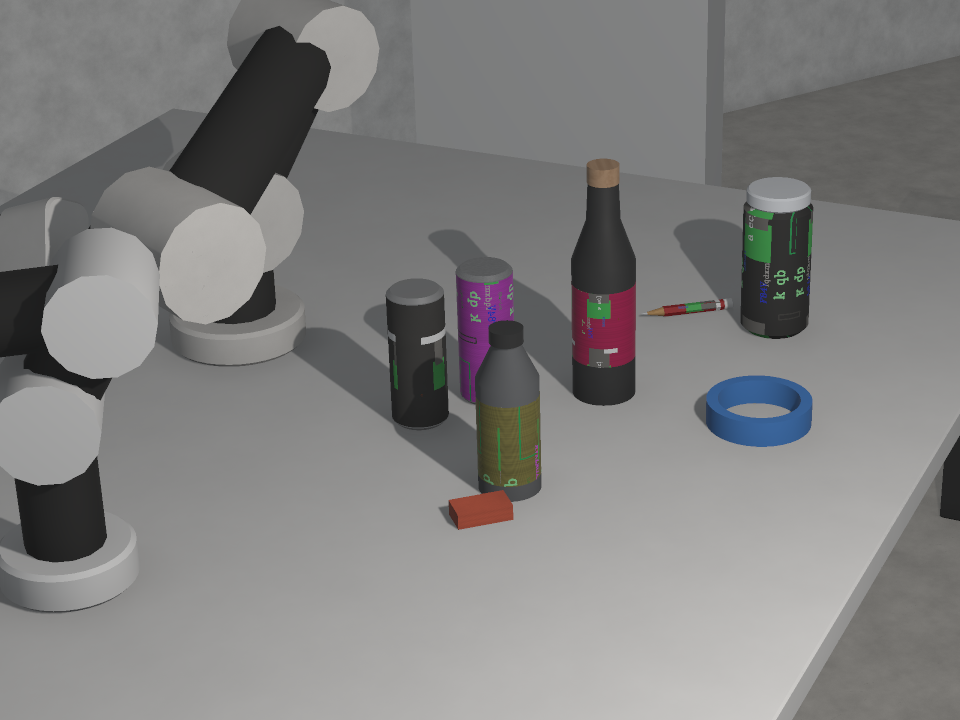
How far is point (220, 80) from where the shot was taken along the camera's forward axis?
183.23 inches

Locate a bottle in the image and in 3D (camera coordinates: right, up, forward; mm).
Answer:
[603,295], at (114, 59, 1963)

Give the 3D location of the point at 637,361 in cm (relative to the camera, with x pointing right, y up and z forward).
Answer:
(15.5, -0.1, 209.6)

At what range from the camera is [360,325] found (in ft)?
7.186

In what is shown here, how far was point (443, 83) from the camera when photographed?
390.2cm

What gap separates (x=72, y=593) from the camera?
1705 mm

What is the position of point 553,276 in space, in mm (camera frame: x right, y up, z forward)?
(79, 89, 2288)

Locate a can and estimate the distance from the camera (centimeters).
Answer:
(417,353), 194.0 centimeters

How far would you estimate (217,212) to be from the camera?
1.738 meters

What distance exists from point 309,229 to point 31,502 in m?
0.791

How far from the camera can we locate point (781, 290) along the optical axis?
2103 millimetres

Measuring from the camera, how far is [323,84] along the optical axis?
2044 millimetres

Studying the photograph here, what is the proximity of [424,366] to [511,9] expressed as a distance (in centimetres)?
193.8

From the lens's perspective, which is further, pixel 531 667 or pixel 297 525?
pixel 297 525

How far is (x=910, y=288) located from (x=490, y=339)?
2.016 ft

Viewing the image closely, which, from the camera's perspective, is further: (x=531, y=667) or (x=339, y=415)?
(x=339, y=415)

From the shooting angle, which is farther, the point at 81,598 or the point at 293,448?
the point at 293,448

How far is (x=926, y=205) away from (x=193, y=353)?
3038mm

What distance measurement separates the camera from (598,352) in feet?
6.527
